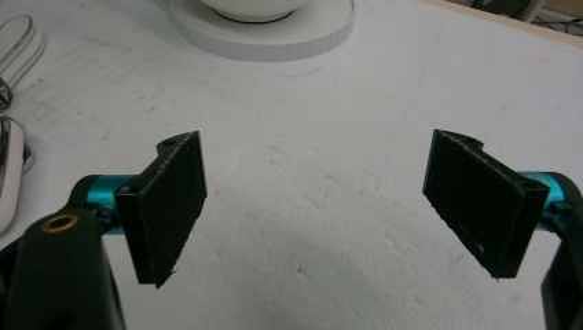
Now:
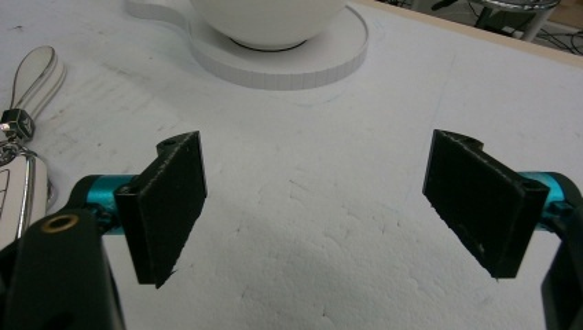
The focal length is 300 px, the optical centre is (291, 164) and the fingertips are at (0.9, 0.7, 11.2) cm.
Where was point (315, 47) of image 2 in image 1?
[300, 19]
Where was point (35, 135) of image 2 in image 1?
[13, 103]
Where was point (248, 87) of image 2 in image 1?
[231, 58]
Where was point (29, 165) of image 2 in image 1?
[4, 128]
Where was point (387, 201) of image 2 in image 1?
[366, 166]
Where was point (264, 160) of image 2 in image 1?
[245, 127]
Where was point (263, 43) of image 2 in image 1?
[248, 14]
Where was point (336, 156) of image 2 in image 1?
[317, 123]
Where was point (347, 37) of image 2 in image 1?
[333, 10]
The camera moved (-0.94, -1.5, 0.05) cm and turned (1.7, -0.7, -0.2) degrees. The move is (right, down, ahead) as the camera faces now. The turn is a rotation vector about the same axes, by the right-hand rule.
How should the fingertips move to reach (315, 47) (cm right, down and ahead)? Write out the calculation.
Same point in image 1: (300, 19)
Lens distortion: small
Corrected for the turn = (300, 19) rotated by (-1.7, 0.7, 0.2) degrees = (304, 30)
Shift in y = 30 - 47 = -17 px
Pixels from centre = 30 - 164 = -134 px
Depth = (focal length * move down - pixels from centre * move ahead) / shift = (300 * (-1.5) - (-134) * 0.05) / (-17) = (-450 - (-6.7)) / (-17) = -443.3 / (-17) = 26.1 cm
Right of the camera = (x - centre x) * depth / focal length = (315 - 291) * 26.1 / 300 = 2.1 cm
Down from the camera = (y - centre y) * depth / focal length = (47 - 164) * 26.1 / 300 = -10.2 cm
From the fingertips = (right, down, depth) - fingertips = (2.1, -10.2, 26.1) - (0.9, 0.7, 11.2) = (1.2, -10.9, 14.9) cm
Between the fingers? no
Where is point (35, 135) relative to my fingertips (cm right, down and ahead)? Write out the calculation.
Same point in image 1: (13, 103)
Lens distortion: small
Corrected for the turn = (13, 103) rotated by (-1.7, 0.7, 0.2) degrees = (21, 112)
Shift in y = 112 - 135 = -23 px
Pixels from centre = 112 - 164 = -52 px
Depth = (focal length * move down - pixels from centre * move ahead) / shift = (300 * (-1.5) - (-52) * 0.05) / (-23) = (-450 - (-2.6)) / (-23) = -447.4 / (-23) = 19.5 cm
Right of the camera = (x - centre x) * depth / focal length = (35 - 291) * 19.5 / 300 = -16.6 cm
Down from the camera = (y - centre y) * depth / focal length = (135 - 164) * 19.5 / 300 = -1.9 cm
From the fingertips = (right, down, depth) - fingertips = (-16.6, -1.9, 19.5) - (0.9, 0.7, 11.2) = (-17.5, -2.6, 8.3) cm
Between the fingers? no
